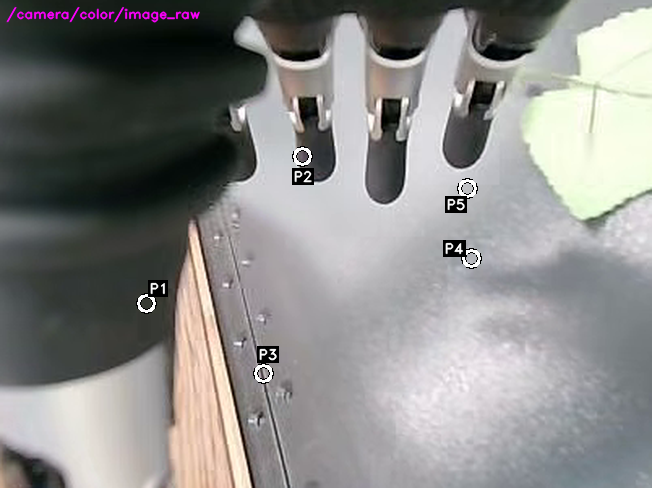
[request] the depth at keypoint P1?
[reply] 5.8 cm
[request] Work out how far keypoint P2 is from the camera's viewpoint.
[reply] 17.7 cm
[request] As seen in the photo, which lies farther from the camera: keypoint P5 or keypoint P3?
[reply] keypoint P3
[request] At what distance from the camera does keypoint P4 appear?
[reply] 17.6 cm
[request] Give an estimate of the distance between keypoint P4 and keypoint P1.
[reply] 13.8 cm
